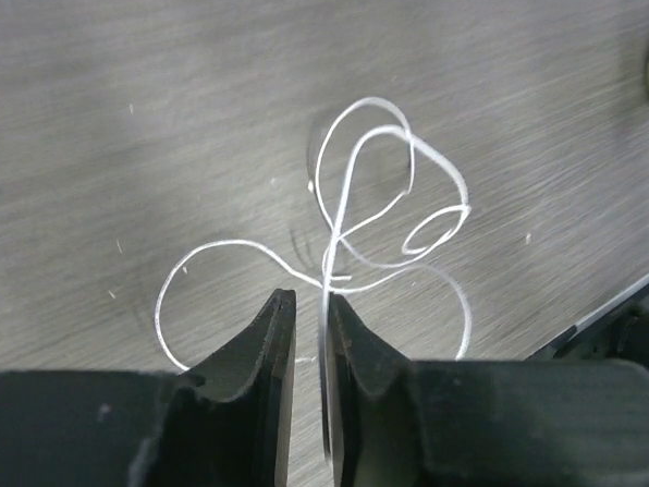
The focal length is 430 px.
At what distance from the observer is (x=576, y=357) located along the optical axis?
360 millimetres

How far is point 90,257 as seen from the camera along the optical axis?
19.1 cm

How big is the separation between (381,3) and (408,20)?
0.020 metres

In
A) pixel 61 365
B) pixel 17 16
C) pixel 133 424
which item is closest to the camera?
pixel 133 424

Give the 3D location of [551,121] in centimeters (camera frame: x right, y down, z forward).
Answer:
(17.0, -9.1, 32.1)

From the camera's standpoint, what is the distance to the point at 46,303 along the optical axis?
185 mm

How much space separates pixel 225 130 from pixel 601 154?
0.313 meters

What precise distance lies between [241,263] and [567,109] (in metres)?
0.276

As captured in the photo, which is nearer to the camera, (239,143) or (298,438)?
(239,143)

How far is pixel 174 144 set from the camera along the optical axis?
0.661ft

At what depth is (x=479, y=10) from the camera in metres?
0.276

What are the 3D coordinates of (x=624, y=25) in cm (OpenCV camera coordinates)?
(24.1, -17.5, 34.5)

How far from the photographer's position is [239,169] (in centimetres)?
21.7

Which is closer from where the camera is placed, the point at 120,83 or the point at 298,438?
the point at 120,83

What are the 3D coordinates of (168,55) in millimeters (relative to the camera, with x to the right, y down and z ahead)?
(-72, -87, 195)

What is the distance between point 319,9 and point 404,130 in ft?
0.272

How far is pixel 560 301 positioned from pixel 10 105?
0.385 m

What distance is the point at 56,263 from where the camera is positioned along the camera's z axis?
0.606ft

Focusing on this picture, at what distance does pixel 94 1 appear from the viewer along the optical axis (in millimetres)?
179

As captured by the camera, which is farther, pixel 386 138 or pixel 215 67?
pixel 386 138

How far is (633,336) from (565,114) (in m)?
0.202

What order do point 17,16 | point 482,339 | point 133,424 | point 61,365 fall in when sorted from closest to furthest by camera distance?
1. point 133,424
2. point 17,16
3. point 61,365
4. point 482,339

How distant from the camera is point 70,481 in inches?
1.12
